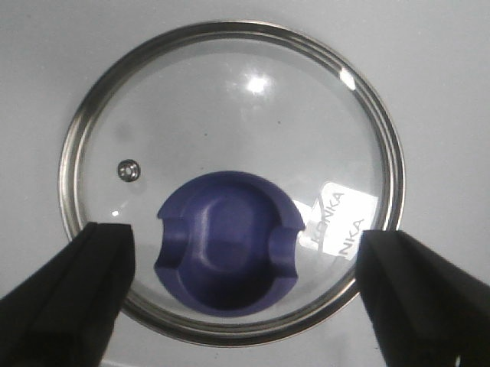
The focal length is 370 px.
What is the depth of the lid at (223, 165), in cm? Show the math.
Physical size ≈ 17.6 cm
Edge pixels: (136, 48), (332, 312)
Size in pixels = √((332 − 136)² + (312 − 48)²) = 329 px
Distance = focal length × physical size ÷ size in pixels = 370 × 17.6 ÷ 329 = 19.8 cm
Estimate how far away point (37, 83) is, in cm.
18.5
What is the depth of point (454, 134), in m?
0.20
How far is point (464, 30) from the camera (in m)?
0.18
